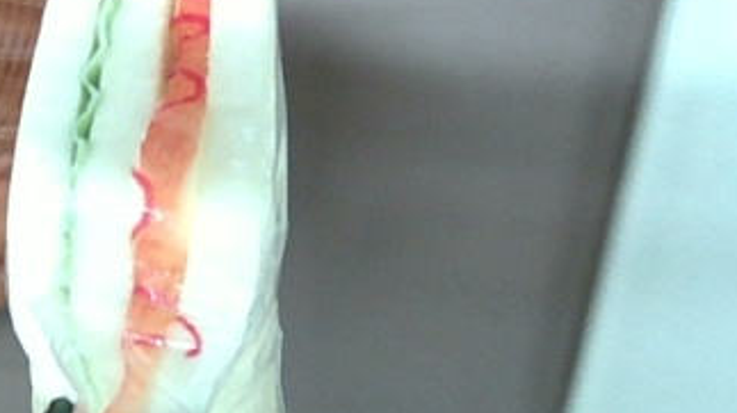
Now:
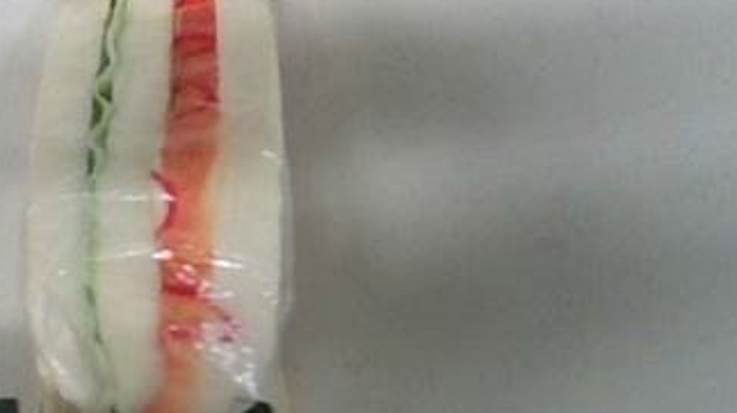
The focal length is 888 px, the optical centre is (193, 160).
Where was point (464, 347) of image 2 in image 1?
out of view
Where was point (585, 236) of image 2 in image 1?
out of view
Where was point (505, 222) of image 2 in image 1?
out of view
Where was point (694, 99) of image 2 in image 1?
out of view
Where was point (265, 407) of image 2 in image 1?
on the gripper
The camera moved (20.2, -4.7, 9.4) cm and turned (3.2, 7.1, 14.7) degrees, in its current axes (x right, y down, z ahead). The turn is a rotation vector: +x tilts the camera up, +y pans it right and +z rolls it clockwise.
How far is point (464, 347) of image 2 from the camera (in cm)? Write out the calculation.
In image 1: out of view, so can't triangulate
Estimated depth ≈ 22.7 cm
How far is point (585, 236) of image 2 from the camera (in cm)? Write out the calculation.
In image 1: out of view, so can't triangulate
Estimated depth ≈ 21.9 cm
